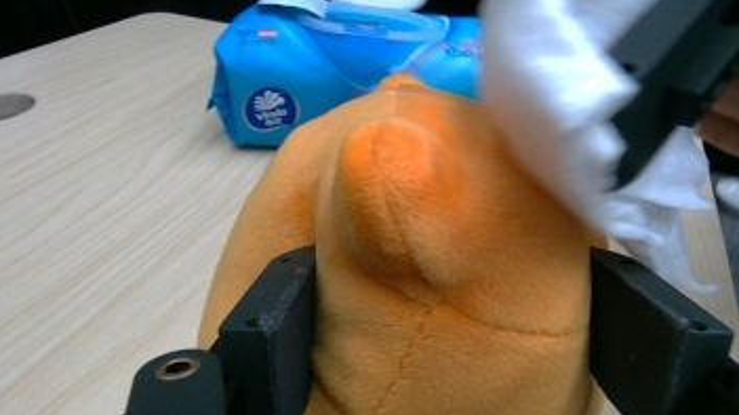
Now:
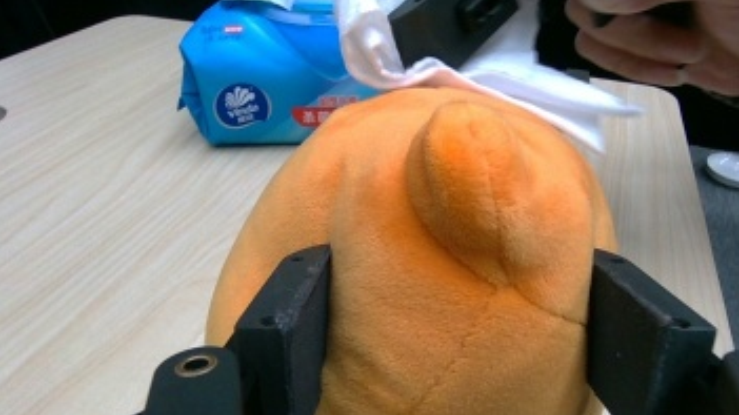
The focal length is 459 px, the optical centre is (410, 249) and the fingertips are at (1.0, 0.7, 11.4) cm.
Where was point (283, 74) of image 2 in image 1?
[313, 81]
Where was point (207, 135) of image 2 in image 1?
[233, 136]
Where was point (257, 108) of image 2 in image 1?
[286, 112]
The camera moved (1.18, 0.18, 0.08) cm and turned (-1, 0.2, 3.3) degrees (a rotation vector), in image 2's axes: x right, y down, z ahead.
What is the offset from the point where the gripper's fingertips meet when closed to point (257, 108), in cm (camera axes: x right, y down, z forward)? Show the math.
Same point in image 1: (286, 112)
Lens distortion: small
Without the rotation = (286, 112) rotated by (1, -0.2, -3.3) degrees = (276, 111)
Parallax in x = 276 - 257 = 19 px
Pixels from centre = 276 - 410 = -134 px
Depth = (focal length · move right - pixels from centre · move ahead) / parallax = (459 · 1.18 - (-134) · 0.08) / 19 = (541.62 - (-10.72)) / 19 = 552.34 / 19 = 29.1 cm
Right of the camera = (x - centre x) · depth / focal length = (257 - 410) · 29.1 / 459 = -9.7 cm
Down from the camera = (y - centre y) · depth / focal length = (108 - 249) · 29.1 / 459 = -8.9 cm
From the fingertips = (right, down, depth) - fingertips = (-9.7, -8.9, 29.1) - (1.0, 0.7, 11.4) = (-10.7, -9.6, 17.7) cm
If I closed now, would that point be between the fingertips? no
